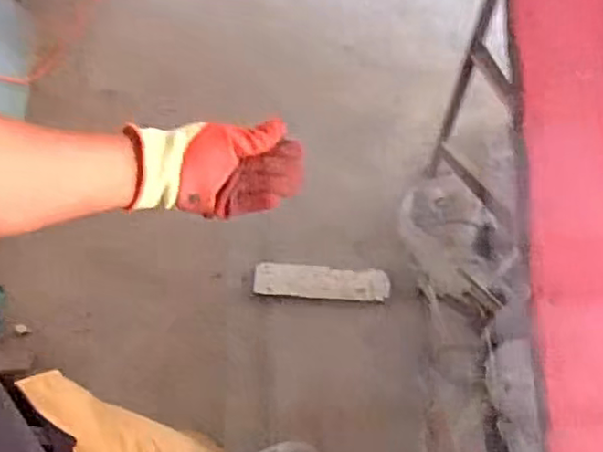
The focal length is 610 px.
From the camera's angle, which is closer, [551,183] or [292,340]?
[292,340]

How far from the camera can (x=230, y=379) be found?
1.629m

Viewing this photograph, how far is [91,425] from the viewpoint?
2.246 ft

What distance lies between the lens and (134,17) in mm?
2018

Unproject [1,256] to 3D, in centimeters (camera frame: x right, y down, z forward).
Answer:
(-74.5, 8.9, 160.5)

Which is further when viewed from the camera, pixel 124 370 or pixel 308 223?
pixel 308 223

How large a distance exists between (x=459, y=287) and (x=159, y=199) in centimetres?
86.1

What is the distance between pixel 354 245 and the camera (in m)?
1.739

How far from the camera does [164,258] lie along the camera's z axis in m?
1.669

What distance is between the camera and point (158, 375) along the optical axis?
5.308ft

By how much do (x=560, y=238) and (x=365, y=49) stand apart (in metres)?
1.093

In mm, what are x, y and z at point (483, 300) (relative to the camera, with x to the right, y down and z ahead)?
(406, 167, 1305)

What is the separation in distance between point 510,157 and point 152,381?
3.732 ft

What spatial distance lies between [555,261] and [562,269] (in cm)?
5.3

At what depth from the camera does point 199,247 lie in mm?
1687

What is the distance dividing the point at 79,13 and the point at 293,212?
2.829 feet

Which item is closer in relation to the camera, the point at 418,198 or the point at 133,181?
the point at 133,181

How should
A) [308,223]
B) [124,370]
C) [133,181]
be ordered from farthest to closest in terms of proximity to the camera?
[308,223]
[124,370]
[133,181]

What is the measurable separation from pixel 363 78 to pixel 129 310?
3.313 feet

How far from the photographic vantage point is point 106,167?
2.039ft

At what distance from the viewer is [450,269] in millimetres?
1405

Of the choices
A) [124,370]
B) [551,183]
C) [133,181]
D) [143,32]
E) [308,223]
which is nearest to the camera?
[133,181]

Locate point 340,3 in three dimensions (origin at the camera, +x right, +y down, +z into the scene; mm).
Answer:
(132, -673, 2041)
